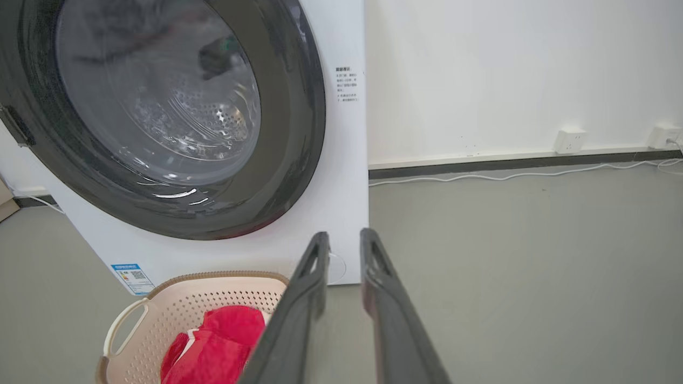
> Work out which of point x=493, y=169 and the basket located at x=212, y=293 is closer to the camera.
basket located at x=212, y=293
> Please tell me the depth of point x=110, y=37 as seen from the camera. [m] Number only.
0.356
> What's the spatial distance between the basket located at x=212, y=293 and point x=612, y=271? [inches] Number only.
35.4
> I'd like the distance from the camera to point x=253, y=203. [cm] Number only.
45.2
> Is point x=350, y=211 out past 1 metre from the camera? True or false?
false
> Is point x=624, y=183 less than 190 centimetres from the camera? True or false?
true
